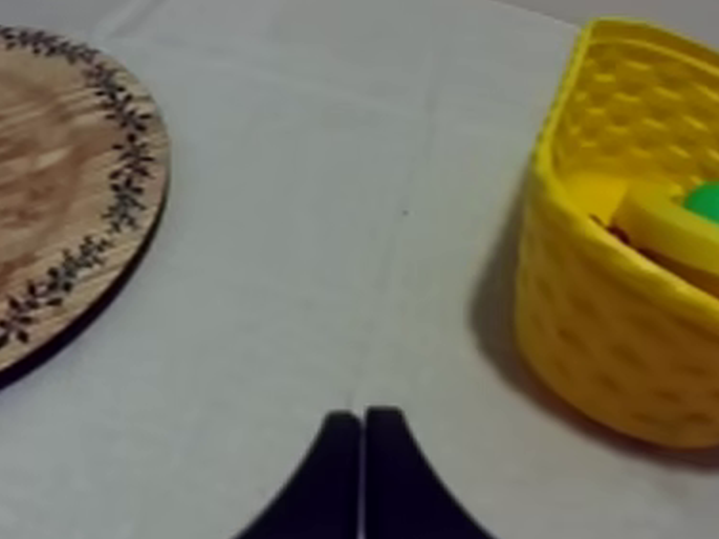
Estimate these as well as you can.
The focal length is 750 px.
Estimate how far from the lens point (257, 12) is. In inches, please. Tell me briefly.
Around 20.5 inches.
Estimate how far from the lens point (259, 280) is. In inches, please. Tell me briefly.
Around 13.8 inches.
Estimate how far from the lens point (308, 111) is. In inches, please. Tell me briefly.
Around 17.6 inches.
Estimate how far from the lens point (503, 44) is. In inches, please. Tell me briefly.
Around 21.7 inches.
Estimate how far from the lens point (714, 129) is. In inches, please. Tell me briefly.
Around 16.1 inches.
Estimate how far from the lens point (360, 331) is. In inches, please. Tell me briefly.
Around 13.4 inches.
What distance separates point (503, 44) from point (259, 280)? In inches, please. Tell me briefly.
approx 12.3 inches
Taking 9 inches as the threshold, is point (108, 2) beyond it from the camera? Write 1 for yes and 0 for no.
1
